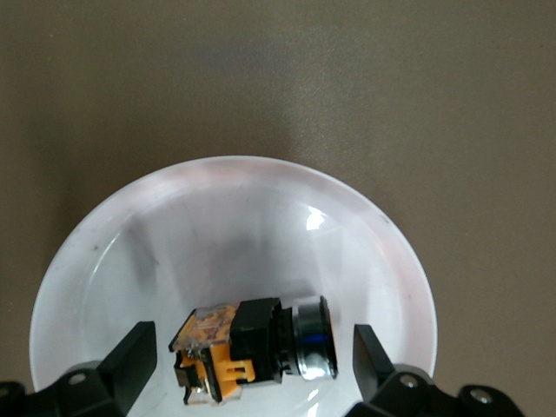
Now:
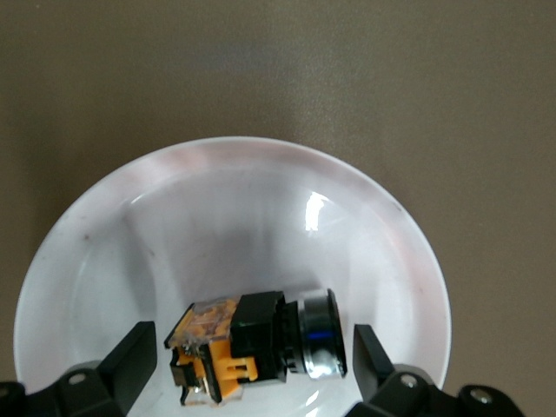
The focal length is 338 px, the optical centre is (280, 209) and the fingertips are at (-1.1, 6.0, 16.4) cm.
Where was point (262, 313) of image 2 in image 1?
[260, 318]
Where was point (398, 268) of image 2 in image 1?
[387, 275]
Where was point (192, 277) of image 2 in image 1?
[194, 284]
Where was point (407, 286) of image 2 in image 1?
[397, 292]
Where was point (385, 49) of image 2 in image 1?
[374, 70]
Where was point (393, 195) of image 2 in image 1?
[382, 208]
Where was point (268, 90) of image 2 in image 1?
[264, 110]
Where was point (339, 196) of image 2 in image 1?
[331, 209]
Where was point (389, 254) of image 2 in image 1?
[379, 262]
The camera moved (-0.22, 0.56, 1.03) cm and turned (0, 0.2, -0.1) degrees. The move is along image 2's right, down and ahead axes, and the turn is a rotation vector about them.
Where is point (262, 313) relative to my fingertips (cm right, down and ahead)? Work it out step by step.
Same point in image 1: (260, 318)
Lens distortion: small
Corrected for the turn = (260, 318) rotated by (0, -0.2, 0.1) degrees = (259, 318)
Shift in y = 318 - 313 = 5 px, too small to triangulate
Estimated depth ~ 13.0 cm
Right of the camera = (x - centre x) * depth / focal length = (262 - 280) * 13.0 / 338 = -0.7 cm
Down from the camera = (y - centre y) * depth / focal length = (313 - 209) * 13.0 / 338 = 4.0 cm
From the fingertips = (right, down, depth) - fingertips = (-0.7, 4.0, 13.0) - (-1.1, 6.0, 16.4) = (0.4, -2.0, -3.4) cm
Would closing now pinch that exact spot? no
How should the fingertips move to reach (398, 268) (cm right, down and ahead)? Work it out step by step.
Same point in image 1: (387, 275)
Lens distortion: small
Corrected for the turn = (387, 275) rotated by (0, -0.2, 0.1) degrees = (386, 275)
Shift in x = 386 - 398 = -12 px
Pixels from centre = 386 - 280 = 106 px
Depth = (focal length * move right - pixels from centre * move ahead) / shift = (338 * (-0.22) - 106 * 1.03) / (-12) = (-74.36 - 109.18) / (-12) = -183.54 / (-12) = 15.3 cm
Right of the camera = (x - centre x) * depth / focal length = (398 - 280) * 15.3 / 338 = 5.3 cm
Down from the camera = (y - centre y) * depth / focal length = (268 - 209) * 15.3 / 338 = 2.7 cm
From the fingertips = (right, down, depth) - fingertips = (5.3, 2.7, 15.3) - (-1.1, 6.0, 16.4) = (6.4, -3.3, -1.1) cm
Would closing now pinch that exact spot? no
